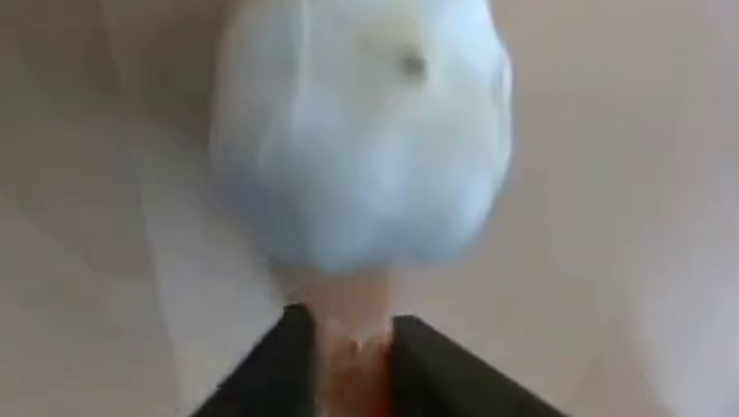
the surface at (720, 294) depth value	144 mm
greater camera distance (the surface at (86, 388), the whitish garlic-like bulb seen at (362, 106))	The surface at (86, 388)
the surface at (131, 83) camera depth	83 mm
proximity winner the surface at (249, 382) vs the surface at (567, 396)	The surface at (249, 382)
the surface at (407, 363) depth	90 mm
the surface at (595, 390) camera depth	156 mm
